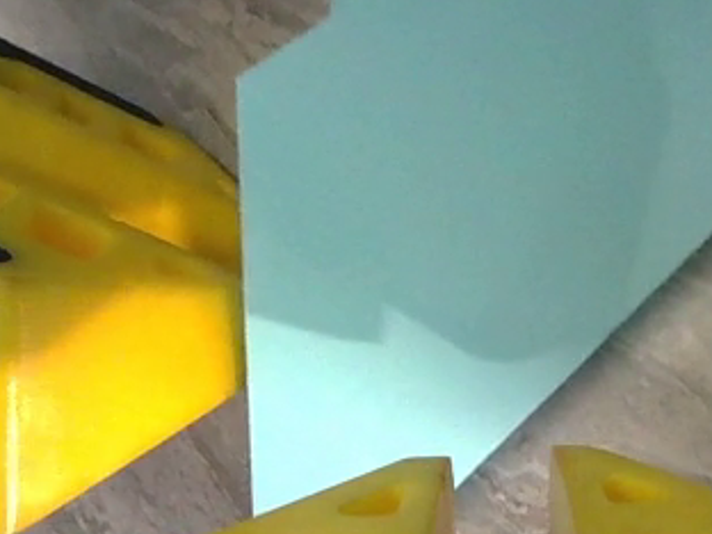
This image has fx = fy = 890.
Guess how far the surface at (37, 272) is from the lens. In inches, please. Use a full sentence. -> The surface at (37, 272) is at a depth of 4 inches.
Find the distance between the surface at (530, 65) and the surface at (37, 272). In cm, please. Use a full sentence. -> Between the surface at (530, 65) and the surface at (37, 272), the distance is 6 centimeters.
